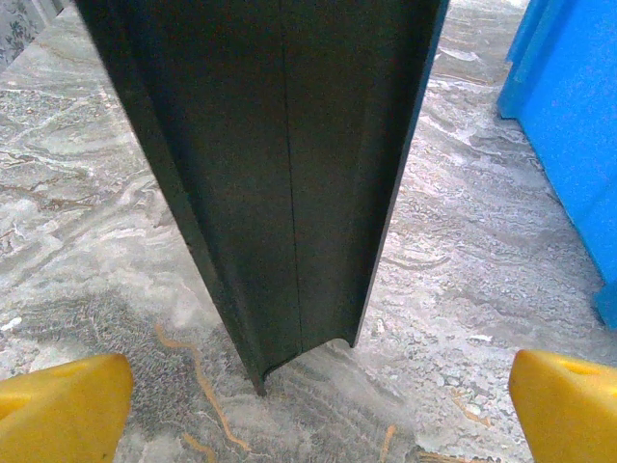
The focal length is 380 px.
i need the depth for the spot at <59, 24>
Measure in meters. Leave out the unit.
0.315

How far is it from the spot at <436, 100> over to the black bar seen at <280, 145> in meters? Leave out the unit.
0.219

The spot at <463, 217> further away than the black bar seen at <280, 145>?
Yes

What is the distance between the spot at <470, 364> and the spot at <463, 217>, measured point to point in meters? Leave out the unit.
0.075

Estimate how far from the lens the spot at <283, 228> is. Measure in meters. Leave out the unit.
0.079

